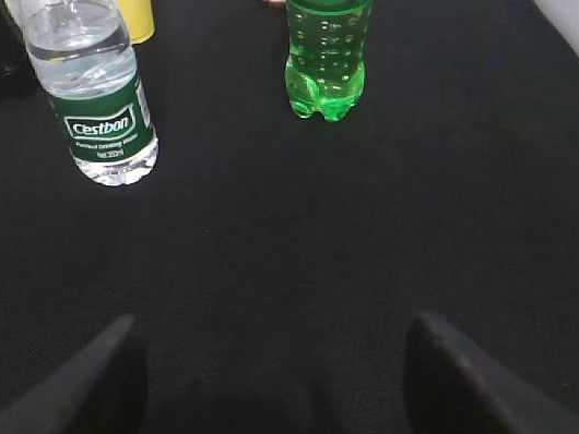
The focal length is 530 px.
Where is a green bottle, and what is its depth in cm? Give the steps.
Position in the image: (331, 60)
Edges: (287, 60), (365, 61)
Span in pixels = √((365 − 287)² + (61 − 60)²) = 78 px
Physical span ≈ 5.5 cm
Depth = focal length × physical span ÷ span in pixels = 530 × 5.5 ÷ 78 = 37.4 cm
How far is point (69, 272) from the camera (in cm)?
30.9
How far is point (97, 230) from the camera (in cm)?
32.9
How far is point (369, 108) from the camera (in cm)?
40.2
